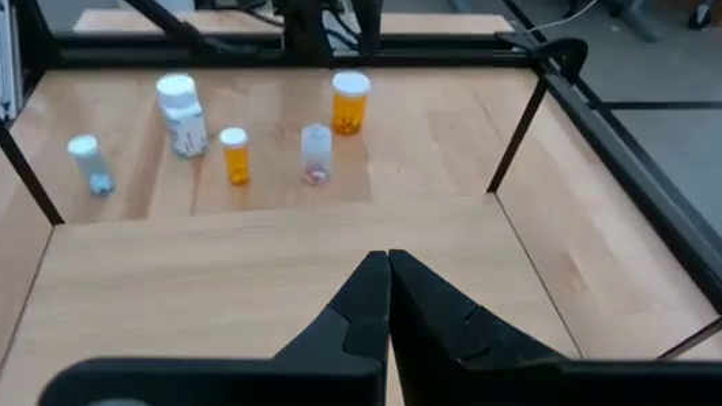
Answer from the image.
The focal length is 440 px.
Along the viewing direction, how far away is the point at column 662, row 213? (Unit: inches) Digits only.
19.1
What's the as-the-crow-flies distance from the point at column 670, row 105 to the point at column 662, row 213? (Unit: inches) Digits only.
93.3
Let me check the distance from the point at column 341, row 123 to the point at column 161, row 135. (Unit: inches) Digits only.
8.6
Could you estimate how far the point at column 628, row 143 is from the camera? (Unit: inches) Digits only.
83.2
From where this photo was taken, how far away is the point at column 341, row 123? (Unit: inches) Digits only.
21.4
